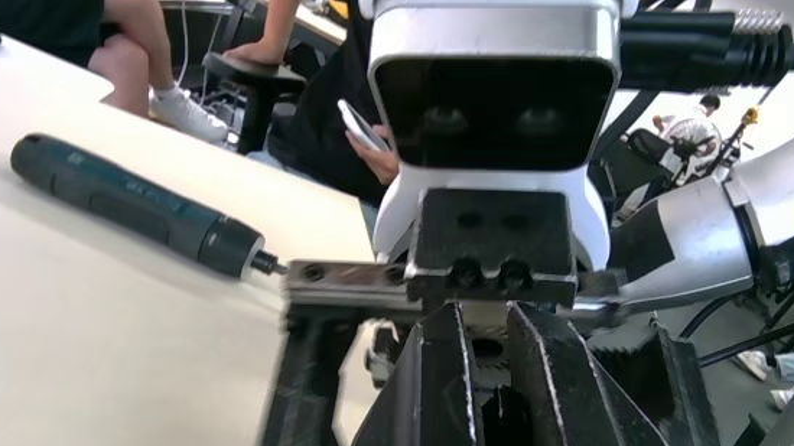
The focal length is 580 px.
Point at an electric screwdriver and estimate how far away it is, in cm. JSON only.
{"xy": [130, 210], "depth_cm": 39.1}
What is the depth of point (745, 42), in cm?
10.5
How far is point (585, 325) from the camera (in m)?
0.121
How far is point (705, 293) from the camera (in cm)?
29.5
